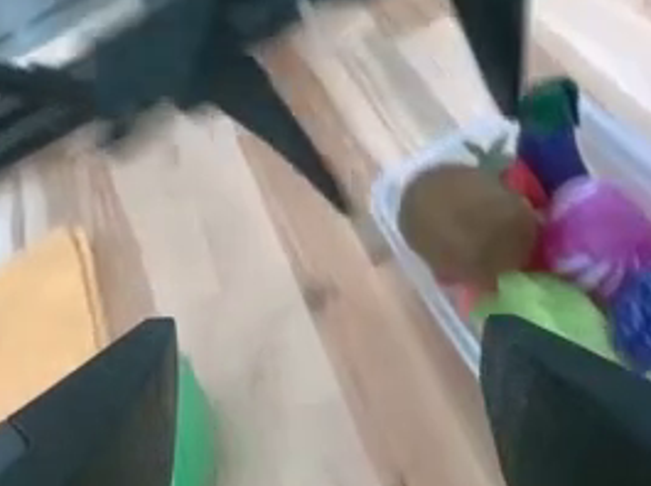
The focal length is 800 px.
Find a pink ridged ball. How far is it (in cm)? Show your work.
Location: (600, 231)
Opposite edges: (560, 273), (633, 200)
Apparent span = sqrt((633 - 560)^2 + (273 - 200)^2) = 103 px
Real span: about 4.6 cm
Depth = focal length * real span / apparent span = 800 * 4.6 / 103 = 35.7 cm
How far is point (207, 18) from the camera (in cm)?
24.2
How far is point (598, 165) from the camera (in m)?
0.39
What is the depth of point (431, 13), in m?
0.58
